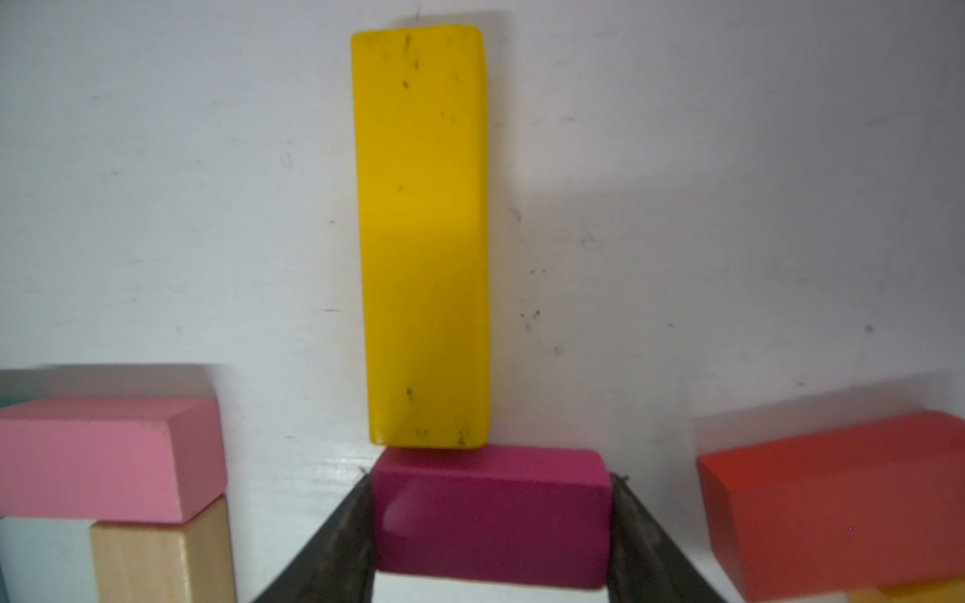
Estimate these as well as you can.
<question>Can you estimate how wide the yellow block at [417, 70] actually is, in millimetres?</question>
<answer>~30 millimetres</answer>
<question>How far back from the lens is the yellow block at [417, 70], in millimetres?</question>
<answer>~76 millimetres</answer>
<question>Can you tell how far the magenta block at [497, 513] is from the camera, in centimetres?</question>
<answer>~8.1 centimetres</answer>
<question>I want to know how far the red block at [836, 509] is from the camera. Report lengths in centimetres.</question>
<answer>~7.8 centimetres</answer>
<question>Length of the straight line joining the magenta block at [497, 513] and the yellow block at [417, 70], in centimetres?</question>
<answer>~9.8 centimetres</answer>
